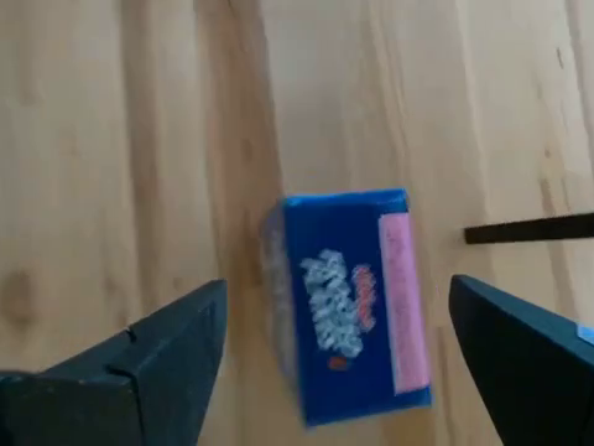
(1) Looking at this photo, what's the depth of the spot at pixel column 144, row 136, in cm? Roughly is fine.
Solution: 24 cm
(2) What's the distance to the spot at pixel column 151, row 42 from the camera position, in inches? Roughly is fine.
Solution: 10 in
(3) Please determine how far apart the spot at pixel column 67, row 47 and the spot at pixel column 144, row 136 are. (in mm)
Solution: 70 mm
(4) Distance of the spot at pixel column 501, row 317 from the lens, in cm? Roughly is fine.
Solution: 8 cm
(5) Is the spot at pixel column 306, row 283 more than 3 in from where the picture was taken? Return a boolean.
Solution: true
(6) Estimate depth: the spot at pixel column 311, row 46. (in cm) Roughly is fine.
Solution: 26 cm
